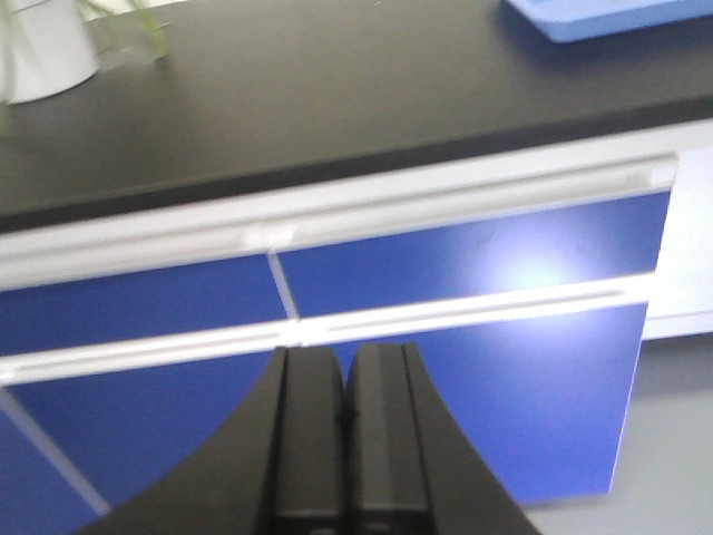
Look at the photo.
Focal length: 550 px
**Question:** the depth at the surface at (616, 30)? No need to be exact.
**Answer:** The depth is 21 in.

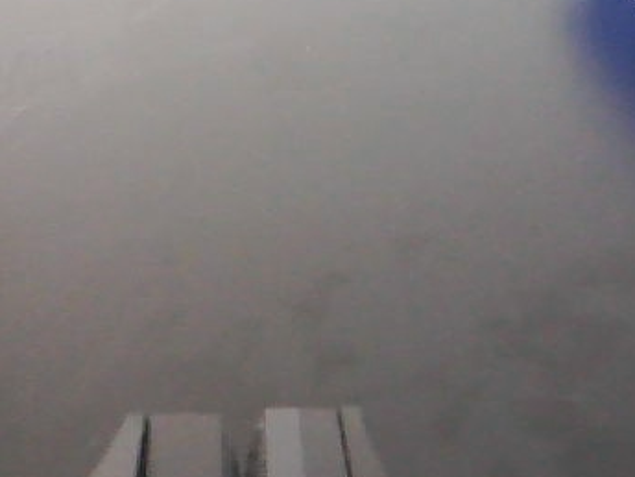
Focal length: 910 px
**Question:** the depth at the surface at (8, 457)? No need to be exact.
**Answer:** The depth is 11 in.

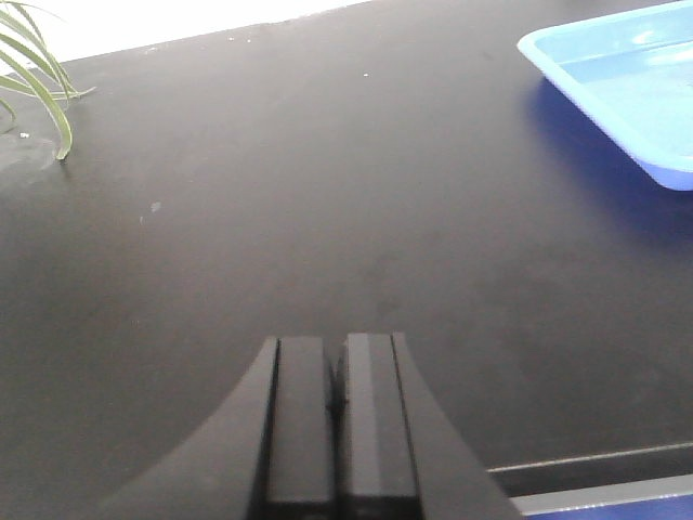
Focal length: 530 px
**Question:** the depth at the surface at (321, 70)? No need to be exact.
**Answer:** The depth is 24 in.

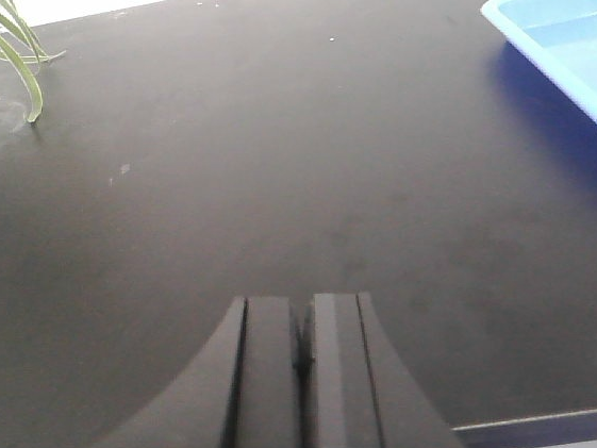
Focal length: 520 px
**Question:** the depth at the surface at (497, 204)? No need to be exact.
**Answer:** The depth is 12 in.

